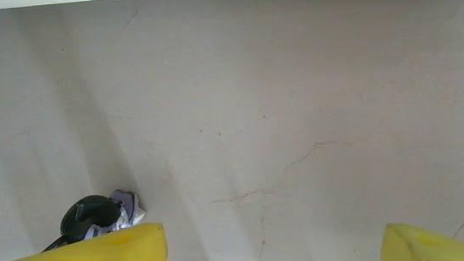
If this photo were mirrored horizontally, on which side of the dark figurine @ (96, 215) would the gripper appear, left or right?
left

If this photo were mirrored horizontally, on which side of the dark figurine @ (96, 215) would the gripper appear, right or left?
left

